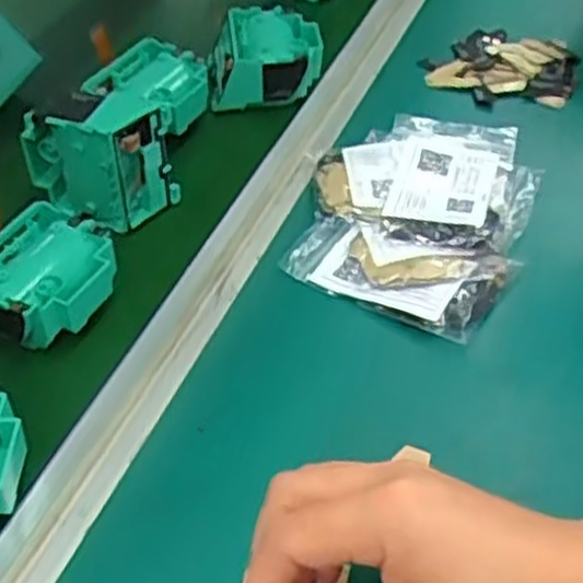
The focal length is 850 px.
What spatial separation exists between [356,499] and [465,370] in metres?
0.18

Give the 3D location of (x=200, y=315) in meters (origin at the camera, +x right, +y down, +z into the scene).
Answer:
(-0.049, 0.013, 0.463)

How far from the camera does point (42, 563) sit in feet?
1.20

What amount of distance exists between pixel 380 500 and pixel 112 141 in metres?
0.27

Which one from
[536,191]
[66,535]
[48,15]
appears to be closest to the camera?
[66,535]

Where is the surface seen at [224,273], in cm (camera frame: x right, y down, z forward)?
(-3.9, -1.0, 49.4)

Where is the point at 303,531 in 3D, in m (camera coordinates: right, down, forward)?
(0.004, 0.084, 0.293)

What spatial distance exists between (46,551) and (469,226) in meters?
0.29

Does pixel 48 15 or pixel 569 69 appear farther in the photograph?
pixel 48 15

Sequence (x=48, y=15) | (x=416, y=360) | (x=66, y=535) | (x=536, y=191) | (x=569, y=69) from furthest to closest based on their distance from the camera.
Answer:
(x=48, y=15)
(x=569, y=69)
(x=536, y=191)
(x=416, y=360)
(x=66, y=535)

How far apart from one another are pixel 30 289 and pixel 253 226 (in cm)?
14.3

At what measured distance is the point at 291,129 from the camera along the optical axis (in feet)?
1.95

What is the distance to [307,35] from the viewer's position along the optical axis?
0.61 m

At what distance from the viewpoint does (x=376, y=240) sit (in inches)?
19.84

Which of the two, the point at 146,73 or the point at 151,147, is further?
the point at 146,73

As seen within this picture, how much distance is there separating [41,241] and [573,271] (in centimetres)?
31.4

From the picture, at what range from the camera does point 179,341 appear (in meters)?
0.45

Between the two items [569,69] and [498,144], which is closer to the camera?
[498,144]

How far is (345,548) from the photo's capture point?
0.943 ft

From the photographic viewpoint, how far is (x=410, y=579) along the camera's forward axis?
28.3cm

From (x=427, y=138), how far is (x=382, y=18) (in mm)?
190

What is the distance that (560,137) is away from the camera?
58.7 cm

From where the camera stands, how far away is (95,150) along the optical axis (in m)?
0.49
